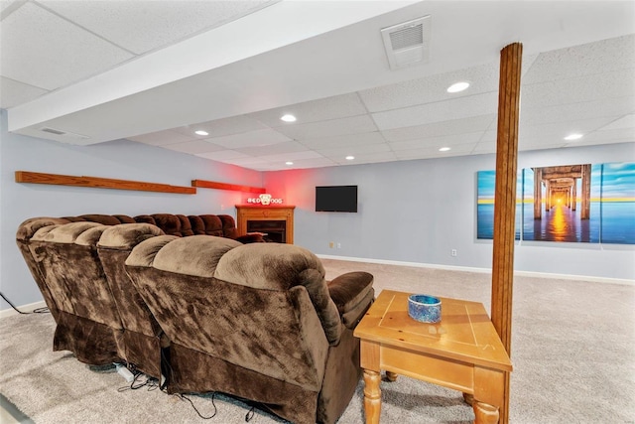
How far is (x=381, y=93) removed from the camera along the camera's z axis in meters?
2.12

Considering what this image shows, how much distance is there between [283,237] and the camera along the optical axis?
5863mm

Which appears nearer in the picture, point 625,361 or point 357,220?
point 625,361

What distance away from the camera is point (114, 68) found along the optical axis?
1835mm

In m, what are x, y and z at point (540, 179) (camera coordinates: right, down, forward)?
(3.76, -0.55, 4.01)

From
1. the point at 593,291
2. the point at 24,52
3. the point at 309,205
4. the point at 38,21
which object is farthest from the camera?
the point at 309,205

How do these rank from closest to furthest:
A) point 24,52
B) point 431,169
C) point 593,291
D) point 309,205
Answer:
point 24,52 → point 593,291 → point 431,169 → point 309,205

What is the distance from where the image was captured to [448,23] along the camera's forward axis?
111 centimetres

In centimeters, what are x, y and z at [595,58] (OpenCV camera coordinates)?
(187, -103, 160)

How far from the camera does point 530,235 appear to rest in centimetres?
407

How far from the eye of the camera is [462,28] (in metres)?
1.14

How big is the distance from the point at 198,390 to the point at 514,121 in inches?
85.8

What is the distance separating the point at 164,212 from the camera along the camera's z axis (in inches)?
160

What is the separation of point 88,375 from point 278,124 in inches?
107

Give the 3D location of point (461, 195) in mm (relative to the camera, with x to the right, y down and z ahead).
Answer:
(2737, -320, 4504)

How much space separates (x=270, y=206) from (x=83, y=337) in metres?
4.17

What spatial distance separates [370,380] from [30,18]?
2660 millimetres

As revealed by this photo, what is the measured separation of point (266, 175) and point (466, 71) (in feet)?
17.1

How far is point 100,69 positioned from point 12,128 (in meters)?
1.75

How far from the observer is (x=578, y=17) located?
1069mm

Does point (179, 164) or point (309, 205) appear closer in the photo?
point (179, 164)

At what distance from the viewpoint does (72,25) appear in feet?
4.57

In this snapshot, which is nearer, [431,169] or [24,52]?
[24,52]
